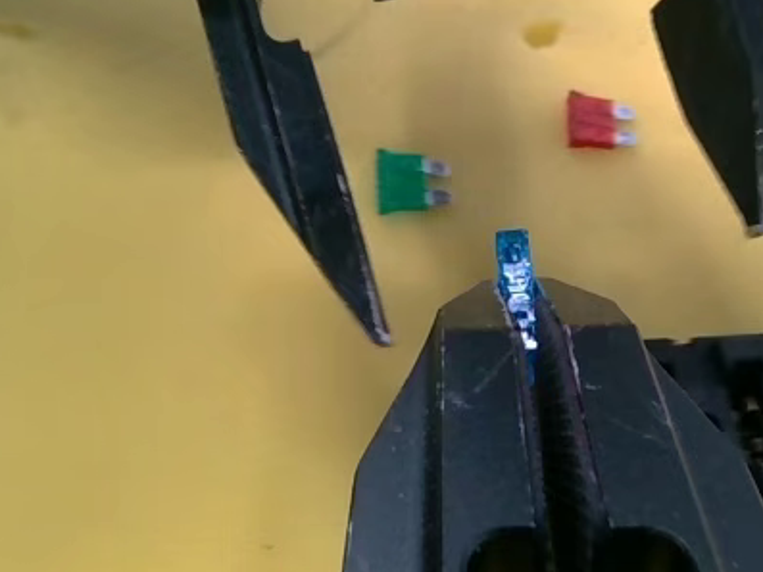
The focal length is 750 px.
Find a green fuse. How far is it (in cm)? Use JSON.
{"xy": [402, 171], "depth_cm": 19.5}
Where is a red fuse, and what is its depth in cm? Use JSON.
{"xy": [594, 118], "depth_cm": 20.8}
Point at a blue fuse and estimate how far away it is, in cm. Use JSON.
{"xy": [517, 285], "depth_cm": 10.1}
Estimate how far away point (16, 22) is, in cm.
23.2
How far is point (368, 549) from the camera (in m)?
0.061
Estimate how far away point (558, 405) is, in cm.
7.4
